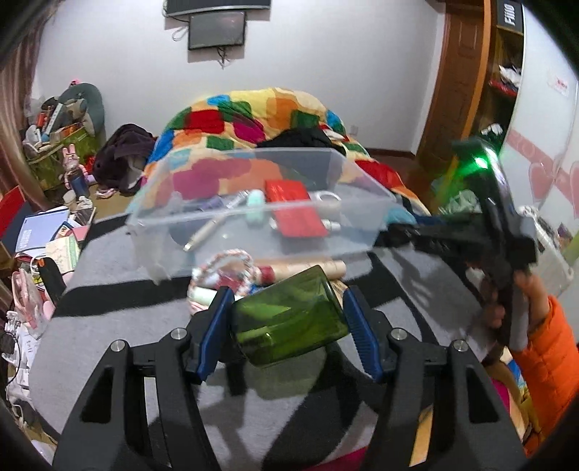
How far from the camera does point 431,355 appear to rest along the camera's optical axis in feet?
0.21

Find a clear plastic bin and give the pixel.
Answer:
(253, 214)

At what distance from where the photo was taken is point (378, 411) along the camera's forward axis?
114mm

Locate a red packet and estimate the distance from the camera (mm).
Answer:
[295, 213], 190 mm

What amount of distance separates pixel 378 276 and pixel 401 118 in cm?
239.1

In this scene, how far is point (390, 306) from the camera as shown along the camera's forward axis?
19.2 cm

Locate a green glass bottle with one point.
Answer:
[289, 318]

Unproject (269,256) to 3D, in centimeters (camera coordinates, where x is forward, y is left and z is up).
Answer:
(21.8, 2.0, -2.2)

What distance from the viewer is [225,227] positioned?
18.0 centimetres

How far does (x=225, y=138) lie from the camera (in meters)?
0.72

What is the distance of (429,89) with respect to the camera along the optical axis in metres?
1.64

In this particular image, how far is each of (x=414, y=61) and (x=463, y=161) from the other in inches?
93.44

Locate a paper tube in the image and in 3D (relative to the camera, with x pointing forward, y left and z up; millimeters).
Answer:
(307, 270), at (123, -10, -20)

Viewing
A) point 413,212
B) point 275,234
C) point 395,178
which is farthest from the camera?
point 395,178

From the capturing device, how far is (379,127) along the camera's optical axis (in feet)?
6.47

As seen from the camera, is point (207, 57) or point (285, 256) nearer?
point (285, 256)

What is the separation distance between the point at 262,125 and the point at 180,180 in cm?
65.5

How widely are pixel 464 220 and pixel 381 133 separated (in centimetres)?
223.6

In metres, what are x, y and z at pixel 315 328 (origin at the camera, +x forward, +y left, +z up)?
(0.102, -0.012, -0.046)

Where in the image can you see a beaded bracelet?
[224,265]

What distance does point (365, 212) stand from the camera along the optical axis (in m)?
0.21

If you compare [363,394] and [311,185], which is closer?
[363,394]
